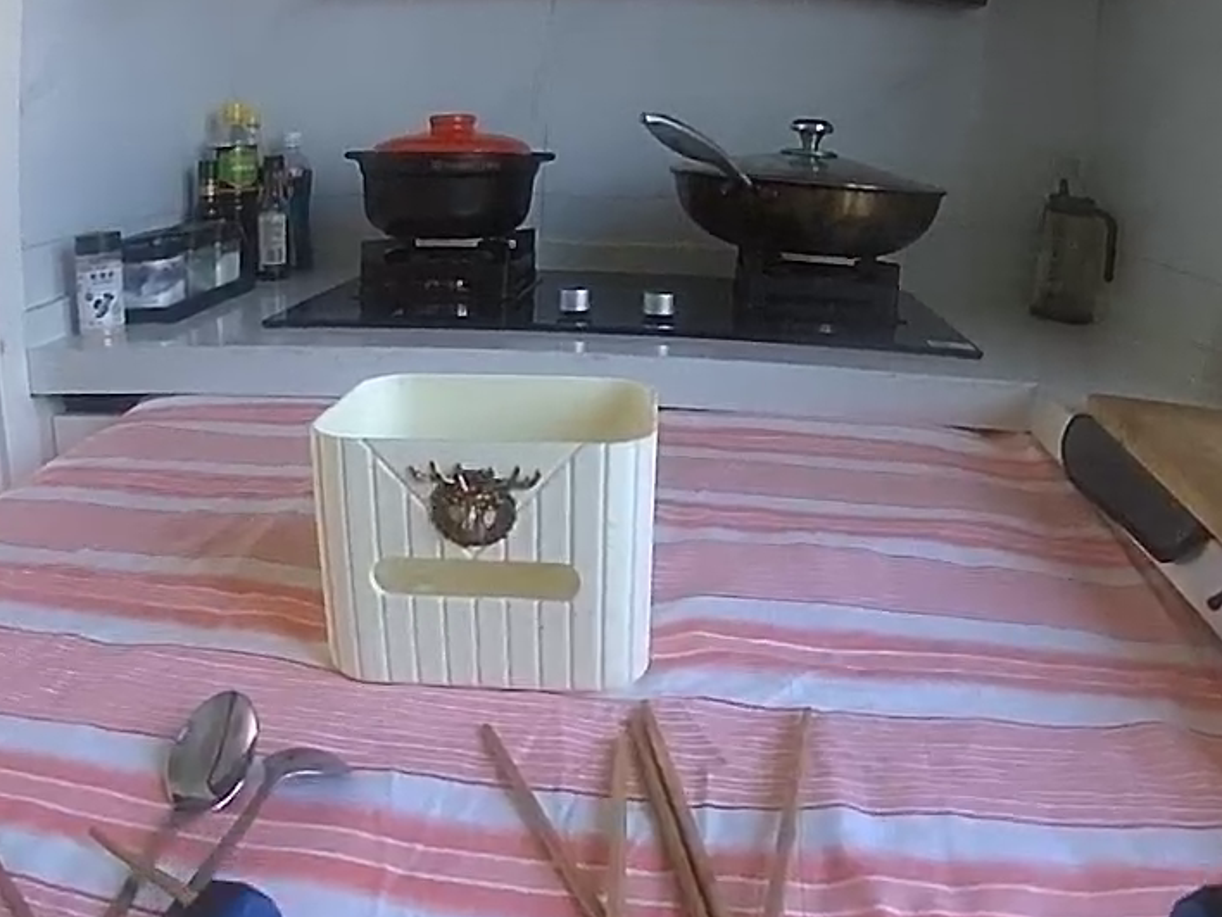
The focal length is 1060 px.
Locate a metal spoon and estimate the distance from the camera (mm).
(x=211, y=752), 410 millimeters
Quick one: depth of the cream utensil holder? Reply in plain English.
It's 470 millimeters away.
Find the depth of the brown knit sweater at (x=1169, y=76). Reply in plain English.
I don't see any brown knit sweater in this image.
